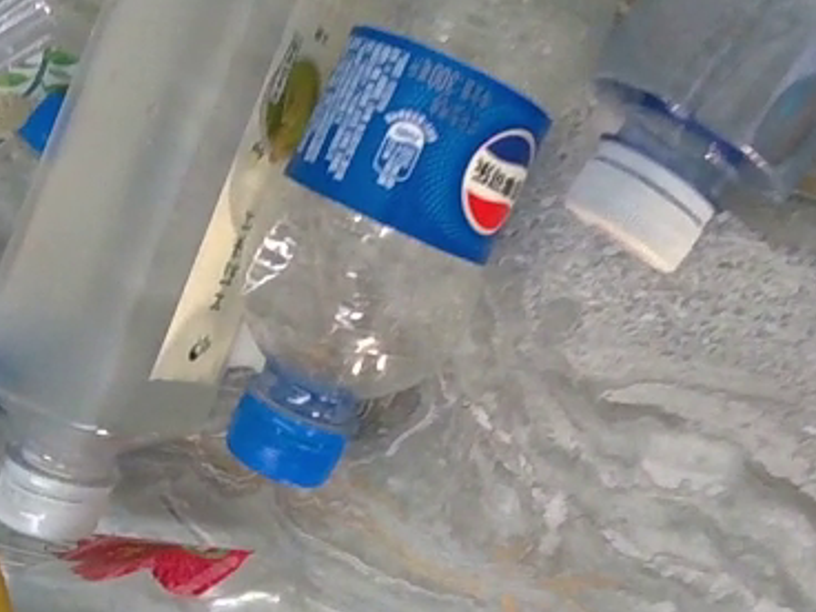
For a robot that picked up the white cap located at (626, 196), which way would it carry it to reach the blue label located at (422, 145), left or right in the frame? left
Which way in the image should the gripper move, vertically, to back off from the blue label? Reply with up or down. down
